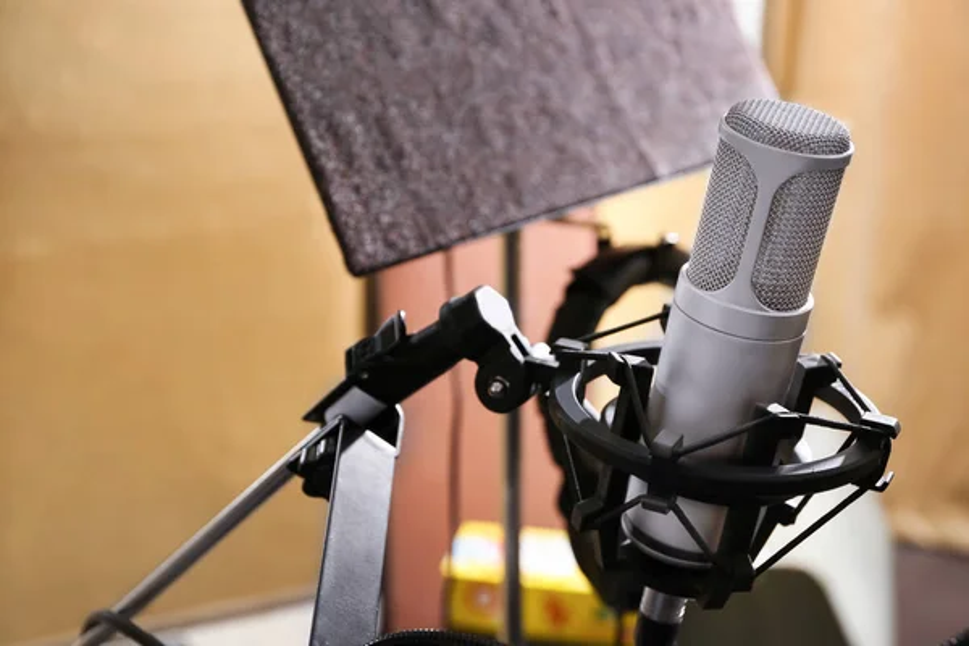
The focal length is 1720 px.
the microphone head z distance from camera	24.9 inches.
range to the condenser microphone	25.5 inches.
nearest pick (the spot at x=627, y=63, the spot at x=805, y=183)	The spot at x=805, y=183.
